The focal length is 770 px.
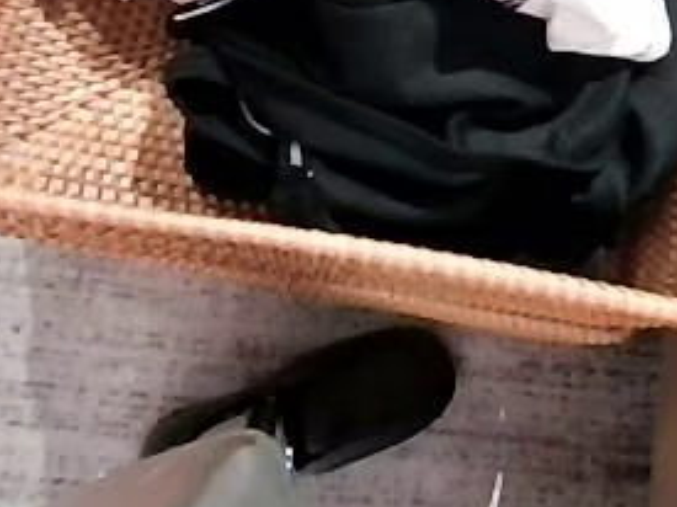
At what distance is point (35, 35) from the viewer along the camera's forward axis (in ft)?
1.604

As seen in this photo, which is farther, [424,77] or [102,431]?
[102,431]

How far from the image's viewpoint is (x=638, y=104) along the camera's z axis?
39.3 centimetres

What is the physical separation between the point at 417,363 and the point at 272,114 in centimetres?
23.3

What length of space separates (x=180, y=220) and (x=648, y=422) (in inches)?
16.18

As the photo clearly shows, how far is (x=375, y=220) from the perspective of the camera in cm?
41.4

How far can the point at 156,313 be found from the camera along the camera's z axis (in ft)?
1.946

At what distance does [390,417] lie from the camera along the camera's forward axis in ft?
1.808

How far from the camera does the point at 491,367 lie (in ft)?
1.962

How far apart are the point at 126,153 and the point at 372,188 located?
0.531ft

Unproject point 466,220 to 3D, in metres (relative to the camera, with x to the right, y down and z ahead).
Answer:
(0.070, -0.018, 0.414)

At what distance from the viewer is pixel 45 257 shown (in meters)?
0.595

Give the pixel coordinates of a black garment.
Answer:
[402, 82]

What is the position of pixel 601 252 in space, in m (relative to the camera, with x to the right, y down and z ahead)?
(0.162, 0.000, 0.455)

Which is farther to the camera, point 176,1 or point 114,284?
point 114,284

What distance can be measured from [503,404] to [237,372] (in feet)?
0.654

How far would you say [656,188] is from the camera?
0.431 meters
